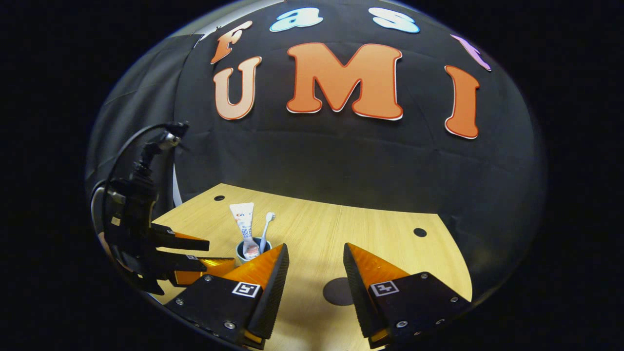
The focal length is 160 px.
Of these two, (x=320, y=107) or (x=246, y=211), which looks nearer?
(x=246, y=211)

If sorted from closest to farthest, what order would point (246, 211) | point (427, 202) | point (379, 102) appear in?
1. point (246, 211)
2. point (379, 102)
3. point (427, 202)

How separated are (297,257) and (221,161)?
0.645 m

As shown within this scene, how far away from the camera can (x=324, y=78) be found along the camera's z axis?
0.377 meters

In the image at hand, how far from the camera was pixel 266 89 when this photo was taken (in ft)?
1.483

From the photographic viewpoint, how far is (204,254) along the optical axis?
31.9 cm

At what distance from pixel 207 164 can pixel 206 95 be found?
0.432 m

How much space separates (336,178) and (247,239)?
378 mm

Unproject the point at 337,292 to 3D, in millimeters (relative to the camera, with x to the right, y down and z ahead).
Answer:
(54, 279, 253)

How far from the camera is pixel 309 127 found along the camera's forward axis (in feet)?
1.587

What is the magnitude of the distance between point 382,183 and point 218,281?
0.530 meters

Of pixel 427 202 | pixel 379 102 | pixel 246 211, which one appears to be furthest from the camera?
pixel 427 202

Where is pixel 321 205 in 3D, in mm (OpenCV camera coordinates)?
(33, 116, 611)

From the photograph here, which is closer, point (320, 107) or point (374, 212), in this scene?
point (320, 107)

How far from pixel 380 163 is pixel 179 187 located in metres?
1.059

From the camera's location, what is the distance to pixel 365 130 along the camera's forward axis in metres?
0.428

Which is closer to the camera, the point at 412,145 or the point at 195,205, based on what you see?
the point at 412,145

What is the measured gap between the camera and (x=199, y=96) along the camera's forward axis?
532mm

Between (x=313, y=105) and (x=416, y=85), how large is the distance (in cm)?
33.1

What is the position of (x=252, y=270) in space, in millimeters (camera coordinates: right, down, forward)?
(-46, 79, 95)

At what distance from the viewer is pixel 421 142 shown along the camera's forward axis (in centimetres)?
37.9

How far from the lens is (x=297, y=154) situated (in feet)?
1.805

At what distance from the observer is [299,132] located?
50.4cm
